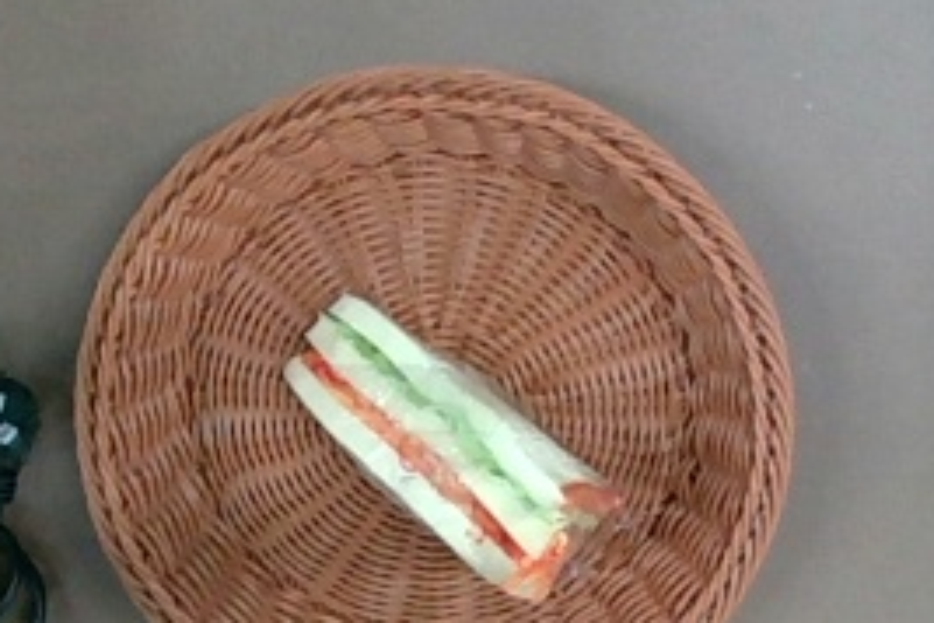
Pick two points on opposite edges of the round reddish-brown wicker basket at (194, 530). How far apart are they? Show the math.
Real span ≈ 29.2 cm
Edges: (75, 414), (792, 414)
Span in the image = 792 − 75 = 717 px
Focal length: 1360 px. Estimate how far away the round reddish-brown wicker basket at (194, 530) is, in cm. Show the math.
Depth = focal length × real span ÷ span in the image = 1360 × 29.2 ÷ 717 = 55.4 cm
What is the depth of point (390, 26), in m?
0.57
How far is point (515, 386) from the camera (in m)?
0.59
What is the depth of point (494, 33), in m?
0.57
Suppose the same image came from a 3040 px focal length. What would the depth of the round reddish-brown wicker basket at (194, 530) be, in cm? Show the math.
Depth = focal length × real span ÷ span in the image = 3040 × 29.2 ÷ 717 = 123.8 cm
